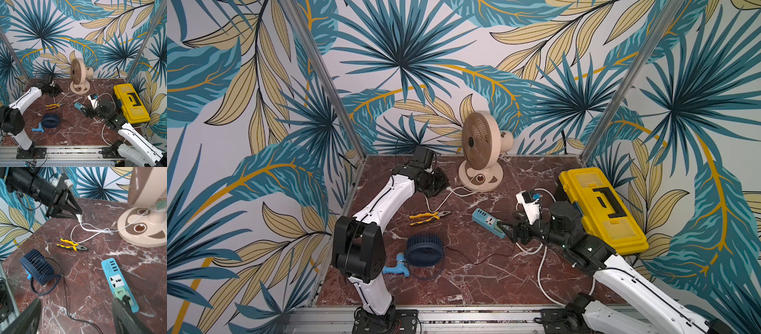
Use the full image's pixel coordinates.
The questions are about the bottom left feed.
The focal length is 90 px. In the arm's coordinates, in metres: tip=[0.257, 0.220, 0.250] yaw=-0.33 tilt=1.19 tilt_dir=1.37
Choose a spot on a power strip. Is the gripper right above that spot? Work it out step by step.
Power strip: pixel (117, 281)
Where the gripper would land: (101, 323)
Offset right in the image: about 0.067 m
Offset up in the image: about 0.096 m
Image right, in the arm's axes = (cos(yaw), sin(yaw)) = (cos(-0.33), sin(-0.33)) = (0.946, -0.324)
Image up, in the arm's axes = (-sin(yaw), cos(yaw)) = (0.324, 0.946)
Move = offset right * image right + offset up * image up = 0.067 * (0.946, -0.324) + 0.096 * (0.324, 0.946) = (0.094, 0.069) m
New position = tip + move = (0.257, 0.220) + (0.094, 0.069) = (0.351, 0.289) m
Length of the move = sqrt(0.094^2 + 0.069^2) = 0.117 m
Lined up (within 0.02 m)? 0.117 >= 0.02, so no
